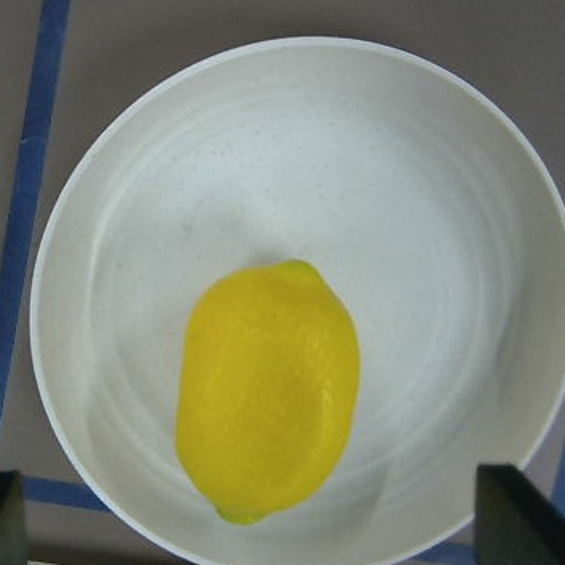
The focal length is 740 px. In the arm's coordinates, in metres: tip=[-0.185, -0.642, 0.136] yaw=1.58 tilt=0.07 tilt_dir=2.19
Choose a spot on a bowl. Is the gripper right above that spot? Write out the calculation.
Bowl: at (348, 157)
Going straight down, the gripper lands at: (211, 375)
Gap right in the picture ≈ 0.057 m
Gap up in the picture ≈ 0.070 m
Picture right, in the arm's axes = (cos(yaw), sin(yaw)) = (cos(1.58), sin(1.58)) = (-0.009, 1.000)
Picture up, in the arm's axes = (-sin(yaw), cos(yaw)) = (-1.000, -0.009)
Move = gap right × picture right + gap up × picture up = 0.057 × (-0.009, 1.000) + 0.070 × (-1.000, -0.009) = (-0.071, 0.056) m
New position = tip + move = (-0.185, -0.642) + (-0.071, 0.056) = (-0.256, -0.586) m
Length of the move = √((-0.071)² + 0.056²) = 0.090 m
Lined up (within 0.02 m)? 0.090 ≥ 0.02, so no
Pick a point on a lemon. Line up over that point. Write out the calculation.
Lemon: at (270, 377)
Going straight down, the gripper lands at: (211, 375)
Gap right in the picture ≈ 0.018 m
Gap up in the picture ≈ 0.001 m
Picture right, in the arm's axes = (cos(yaw), sin(yaw)) = (cos(1.58), sin(1.58)) = (-0.009, 1.000)
Picture up, in the arm's axes = (-sin(yaw), cos(yaw)) = (-1.000, -0.009)
Move = gap right × picture right + gap up × picture up = 0.018 × (-0.009, 1.000) + 0.001 × (-1.000, -0.009) = (-0.001, 0.018) m
New position = tip + move = (-0.185, -0.642) + (-0.001, 0.018) = (-0.186, -0.624) m
Length of the move = √((-0.001)² + 0.018²) = 0.018 m
Lined up to begin with (within 0.02 m)? 0.018 < 0.02, so yes
